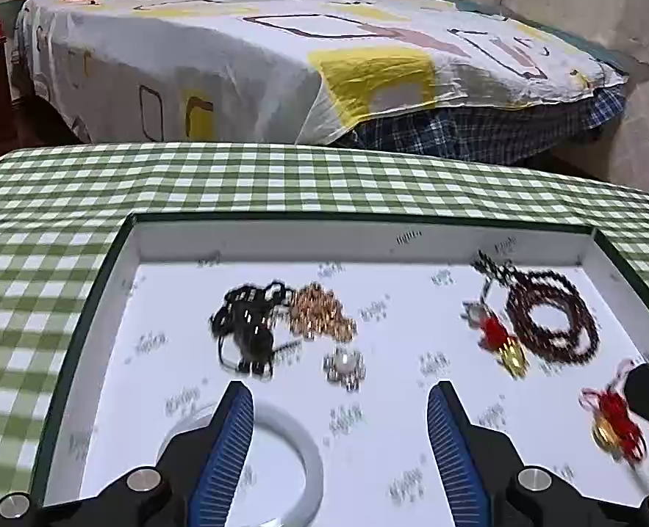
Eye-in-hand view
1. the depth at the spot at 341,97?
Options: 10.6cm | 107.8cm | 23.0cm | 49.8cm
49.8cm
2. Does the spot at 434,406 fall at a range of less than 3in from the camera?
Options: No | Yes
No
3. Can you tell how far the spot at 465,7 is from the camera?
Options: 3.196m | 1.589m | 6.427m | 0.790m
1.589m
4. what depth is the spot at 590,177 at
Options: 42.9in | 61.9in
61.9in
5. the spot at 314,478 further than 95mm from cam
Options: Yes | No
Yes
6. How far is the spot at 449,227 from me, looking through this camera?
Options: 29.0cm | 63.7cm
29.0cm
